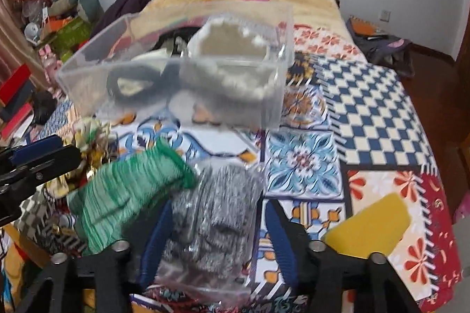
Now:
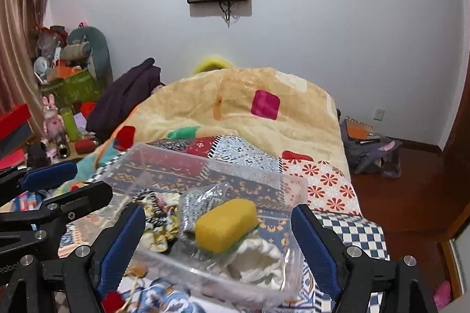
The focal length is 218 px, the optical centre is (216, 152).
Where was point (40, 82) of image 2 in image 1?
[34, 45]
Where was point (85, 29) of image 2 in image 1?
out of view
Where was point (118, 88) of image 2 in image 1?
[110, 13]
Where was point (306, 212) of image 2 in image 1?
on the gripper
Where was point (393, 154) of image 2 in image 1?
[404, 53]
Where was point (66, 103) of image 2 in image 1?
[64, 52]
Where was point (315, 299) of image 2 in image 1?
[330, 121]
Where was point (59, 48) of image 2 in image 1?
[45, 8]
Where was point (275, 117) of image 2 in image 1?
out of view
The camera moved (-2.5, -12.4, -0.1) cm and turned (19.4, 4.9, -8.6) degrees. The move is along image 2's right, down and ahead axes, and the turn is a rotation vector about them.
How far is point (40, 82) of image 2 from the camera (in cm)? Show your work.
Match in image 1: (34, 45)
Lens distortion: too large to triangulate
Depth by eye ≈ 128.6 cm
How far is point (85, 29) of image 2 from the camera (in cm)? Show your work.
Match in image 1: out of view, so can't triangulate
Depth by eye ≈ 135.5 cm
